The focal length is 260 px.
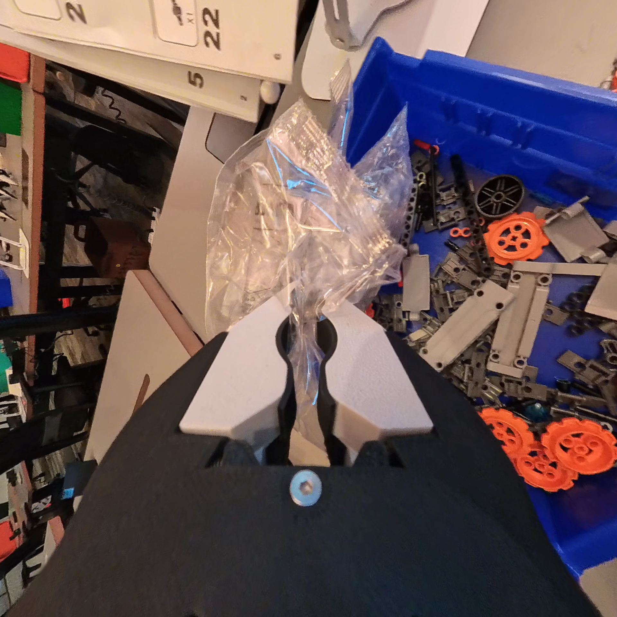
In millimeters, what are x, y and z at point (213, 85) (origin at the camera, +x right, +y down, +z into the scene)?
(-49, -114, 132)

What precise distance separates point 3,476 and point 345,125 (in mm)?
5687

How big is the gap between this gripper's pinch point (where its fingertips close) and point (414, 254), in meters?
0.14

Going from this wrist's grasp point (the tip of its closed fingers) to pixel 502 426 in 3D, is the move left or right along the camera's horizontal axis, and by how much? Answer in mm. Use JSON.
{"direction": "right", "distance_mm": 154}

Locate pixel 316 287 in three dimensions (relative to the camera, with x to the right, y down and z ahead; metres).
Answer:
(0.003, -0.009, 0.106)

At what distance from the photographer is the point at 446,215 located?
0.23 m

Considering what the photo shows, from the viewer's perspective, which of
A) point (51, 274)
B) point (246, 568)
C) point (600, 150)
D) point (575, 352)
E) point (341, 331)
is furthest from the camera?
point (51, 274)

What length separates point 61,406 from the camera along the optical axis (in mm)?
1748

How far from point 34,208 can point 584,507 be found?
186.2 cm

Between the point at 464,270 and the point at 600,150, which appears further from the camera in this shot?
the point at 464,270

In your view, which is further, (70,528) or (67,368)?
(67,368)

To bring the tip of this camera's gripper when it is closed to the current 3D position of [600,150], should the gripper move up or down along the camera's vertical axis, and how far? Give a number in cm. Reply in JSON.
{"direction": "up", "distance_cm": 6.4}

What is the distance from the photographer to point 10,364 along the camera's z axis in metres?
1.92

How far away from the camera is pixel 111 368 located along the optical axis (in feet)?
2.08

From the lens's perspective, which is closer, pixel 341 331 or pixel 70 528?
pixel 70 528

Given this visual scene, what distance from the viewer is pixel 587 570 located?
0.20 metres

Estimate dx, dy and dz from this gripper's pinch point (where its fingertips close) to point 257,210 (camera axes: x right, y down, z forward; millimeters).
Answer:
(-29, -40, -4)

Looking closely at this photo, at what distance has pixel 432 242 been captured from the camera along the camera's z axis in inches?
9.40

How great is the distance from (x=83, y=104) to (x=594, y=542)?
12.132 feet

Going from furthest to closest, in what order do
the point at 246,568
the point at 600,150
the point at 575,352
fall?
1. the point at 575,352
2. the point at 600,150
3. the point at 246,568

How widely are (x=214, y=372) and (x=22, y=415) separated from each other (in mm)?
3060

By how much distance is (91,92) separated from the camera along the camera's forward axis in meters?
2.20

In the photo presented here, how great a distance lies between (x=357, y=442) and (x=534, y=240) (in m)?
0.21

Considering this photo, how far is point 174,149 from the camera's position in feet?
5.35

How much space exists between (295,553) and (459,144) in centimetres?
25.9

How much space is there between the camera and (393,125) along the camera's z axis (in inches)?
5.64

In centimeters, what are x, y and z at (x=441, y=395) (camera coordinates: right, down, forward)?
(3.7, 2.4, 7.2)
